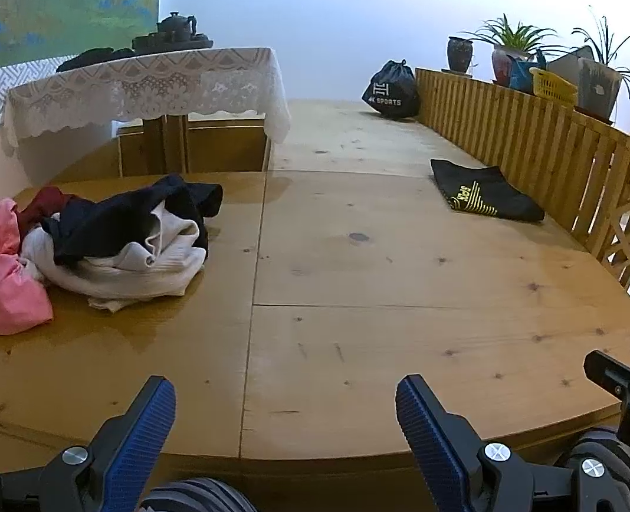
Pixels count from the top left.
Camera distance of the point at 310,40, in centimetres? about 173.2 cm
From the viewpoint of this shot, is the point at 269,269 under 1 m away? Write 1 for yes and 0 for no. 1
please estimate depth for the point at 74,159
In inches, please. about 40.1 in
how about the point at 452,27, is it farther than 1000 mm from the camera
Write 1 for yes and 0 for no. 1
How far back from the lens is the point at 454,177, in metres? about 0.839 m
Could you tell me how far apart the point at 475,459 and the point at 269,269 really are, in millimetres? about 428 mm
